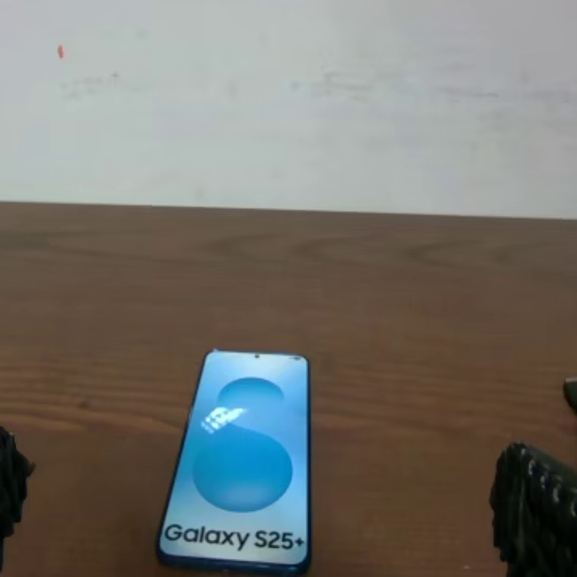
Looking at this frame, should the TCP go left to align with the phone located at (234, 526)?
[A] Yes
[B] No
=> A
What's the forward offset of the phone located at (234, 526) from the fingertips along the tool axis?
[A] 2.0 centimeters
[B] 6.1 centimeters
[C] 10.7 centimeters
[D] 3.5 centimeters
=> C
